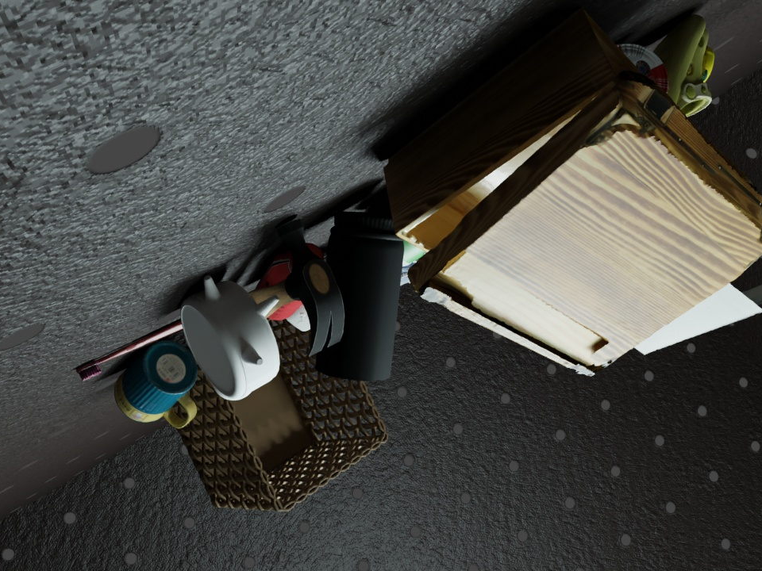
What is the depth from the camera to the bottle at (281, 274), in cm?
87.9
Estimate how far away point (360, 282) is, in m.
0.774
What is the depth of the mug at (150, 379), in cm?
99.6
